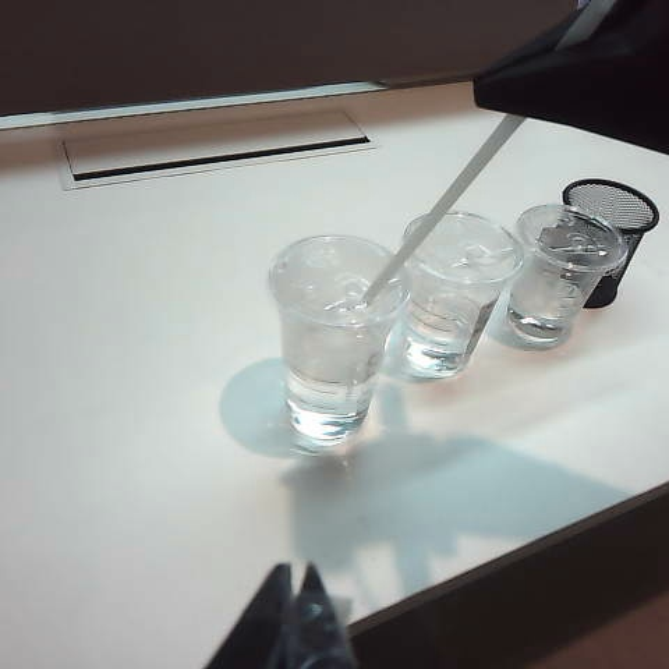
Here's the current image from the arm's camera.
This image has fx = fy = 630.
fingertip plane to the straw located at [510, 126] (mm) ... 221
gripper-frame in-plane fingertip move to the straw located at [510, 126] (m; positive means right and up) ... (+0.073, +0.026)
